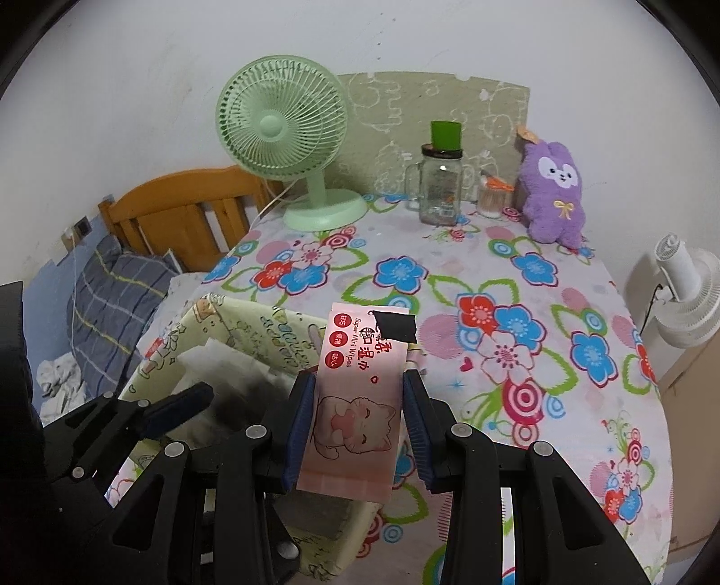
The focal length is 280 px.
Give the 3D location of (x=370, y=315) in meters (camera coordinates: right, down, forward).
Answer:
(0.006, 0.003, 0.136)

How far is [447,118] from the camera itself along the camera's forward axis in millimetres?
438

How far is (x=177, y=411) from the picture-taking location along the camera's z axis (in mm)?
126

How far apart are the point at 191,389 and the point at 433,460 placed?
5.54 inches

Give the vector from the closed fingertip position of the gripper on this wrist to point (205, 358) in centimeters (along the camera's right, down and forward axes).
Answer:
(-11.1, 0.0, 4.8)

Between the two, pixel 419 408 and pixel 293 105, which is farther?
pixel 293 105

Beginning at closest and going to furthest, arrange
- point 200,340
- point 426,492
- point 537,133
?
point 426,492
point 200,340
point 537,133

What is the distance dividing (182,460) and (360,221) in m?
0.49

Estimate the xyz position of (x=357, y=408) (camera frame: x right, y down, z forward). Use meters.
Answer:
(0.000, 0.042, 0.111)

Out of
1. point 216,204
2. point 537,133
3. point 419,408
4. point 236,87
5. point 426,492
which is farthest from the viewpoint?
point 216,204

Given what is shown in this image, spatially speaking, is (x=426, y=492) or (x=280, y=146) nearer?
(x=426, y=492)

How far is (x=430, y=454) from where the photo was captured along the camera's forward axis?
0.230 ft

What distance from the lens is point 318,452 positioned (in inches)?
4.11

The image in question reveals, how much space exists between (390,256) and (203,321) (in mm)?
281

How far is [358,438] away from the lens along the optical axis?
0.348 ft

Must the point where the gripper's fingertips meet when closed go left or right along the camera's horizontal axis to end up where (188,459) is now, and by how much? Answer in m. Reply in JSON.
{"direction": "left", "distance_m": 0.051}

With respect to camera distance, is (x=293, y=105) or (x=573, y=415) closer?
(x=573, y=415)

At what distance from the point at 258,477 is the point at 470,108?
61.3 centimetres

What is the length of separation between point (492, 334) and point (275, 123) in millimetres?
396

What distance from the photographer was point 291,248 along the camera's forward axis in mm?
455

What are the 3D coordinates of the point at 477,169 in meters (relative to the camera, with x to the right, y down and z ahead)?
(0.254, -0.295, 0.496)

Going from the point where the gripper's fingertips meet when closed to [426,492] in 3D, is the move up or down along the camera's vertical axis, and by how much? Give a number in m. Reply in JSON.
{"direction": "down", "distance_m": 0.111}

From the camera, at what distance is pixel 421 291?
0.35m

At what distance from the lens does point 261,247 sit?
47.0 centimetres

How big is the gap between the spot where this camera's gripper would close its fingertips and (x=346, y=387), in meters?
0.01

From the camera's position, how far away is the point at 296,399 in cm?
9.6

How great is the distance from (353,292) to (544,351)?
24.9cm
